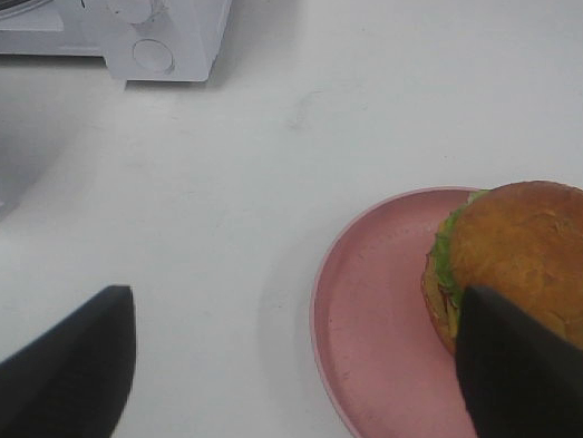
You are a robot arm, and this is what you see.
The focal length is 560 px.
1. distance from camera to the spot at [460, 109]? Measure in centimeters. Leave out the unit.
50.7
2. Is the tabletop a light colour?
Yes, it's whitish.
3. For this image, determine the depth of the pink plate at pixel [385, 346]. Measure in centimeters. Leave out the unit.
37.4
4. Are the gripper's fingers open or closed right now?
Open, spread wide apart.
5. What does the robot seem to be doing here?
It seems to be either reaching for the burger on the pink plate or moving away after placing it there.
